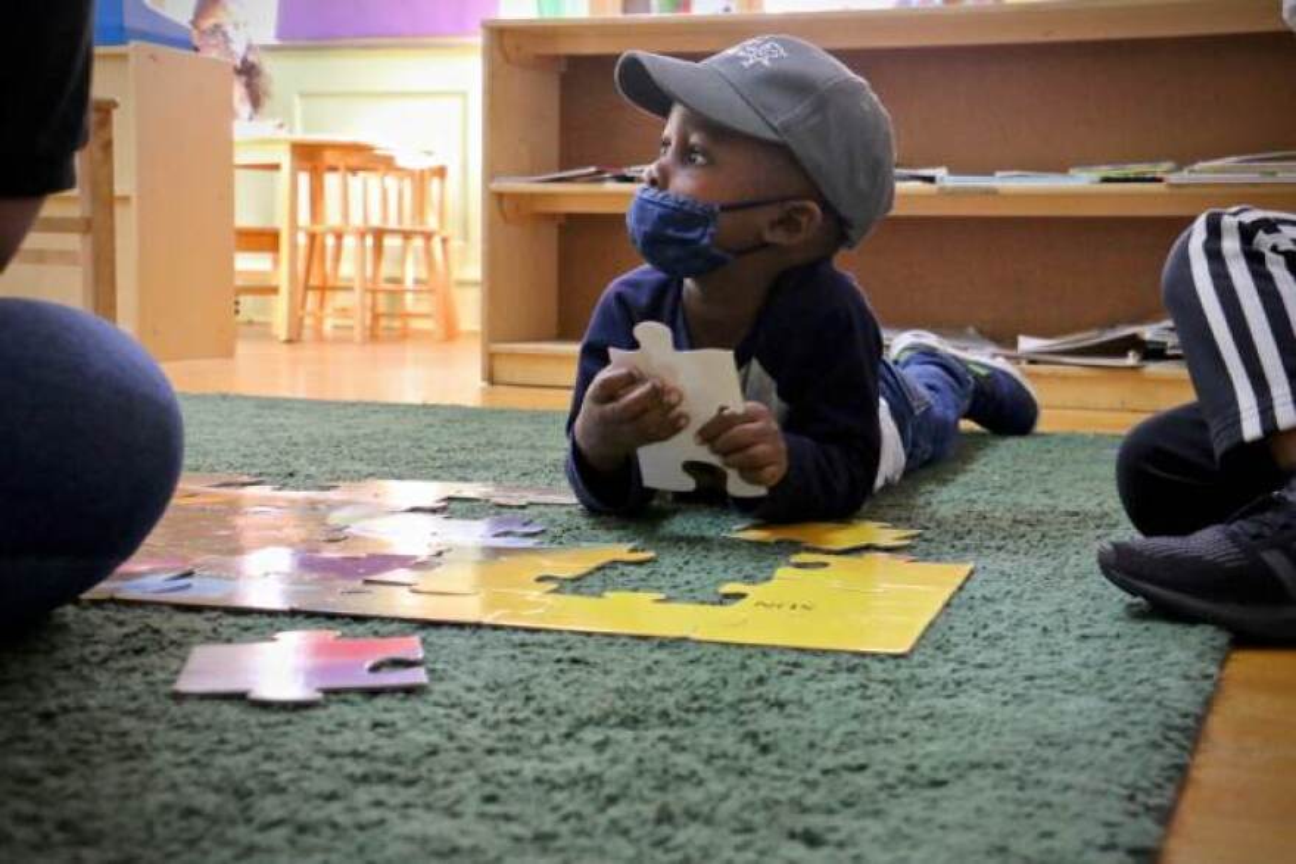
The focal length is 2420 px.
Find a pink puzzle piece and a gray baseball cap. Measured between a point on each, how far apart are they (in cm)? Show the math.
Pink puzzle piece: at (302, 666), depth ≈ 150.3 cm
Gray baseball cap: at (784, 115), depth ≈ 197.6 cm
Offset in the image plane ≈ 51.9 cm
Depth offset = 197.6 - 150.3 = 47.3 cm
Total distance = sqrt(offset in the image plane^2 + depth offset^2) = sqrt(51.9^2 + 47.3^2) = 70.2 cm
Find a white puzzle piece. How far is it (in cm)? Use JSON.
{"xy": [698, 405], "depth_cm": 192.4}
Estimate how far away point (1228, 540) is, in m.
1.67
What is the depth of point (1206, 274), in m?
1.76
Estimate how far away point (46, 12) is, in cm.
142.6
